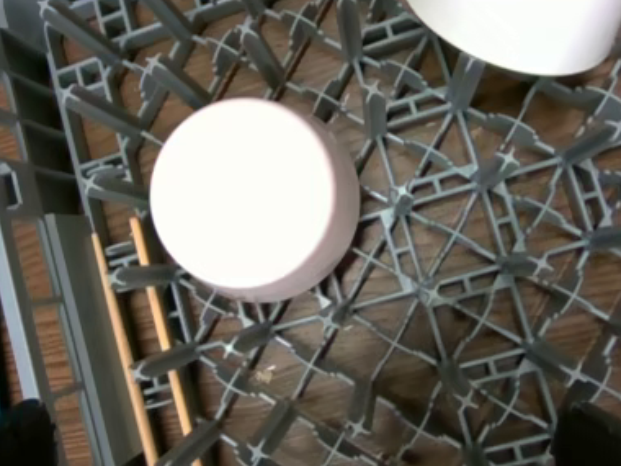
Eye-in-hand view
Looking at this photo, what's the depth of the upturned bowl at pixel column 254, row 195 (centimeters)? Reply in plain English.
Relative to the camera, the upturned bowl at pixel column 254, row 195 sits at a depth of 26.7 cm.

Which sits in front relative to the camera, the point at column 66, row 162 or the cup at pixel column 523, row 7? Reply in plain English.
Between the point at column 66, row 162 and the cup at pixel column 523, row 7, the one more in the foreground is the cup at pixel column 523, row 7.

Could you work out the distance between the point at column 448, row 206 and the upturned bowl at pixel column 254, row 195 (centimeters)? Reply in plain English.
Taking depth into account, the point at column 448, row 206 and the upturned bowl at pixel column 254, row 195 are 13.4 cm apart.

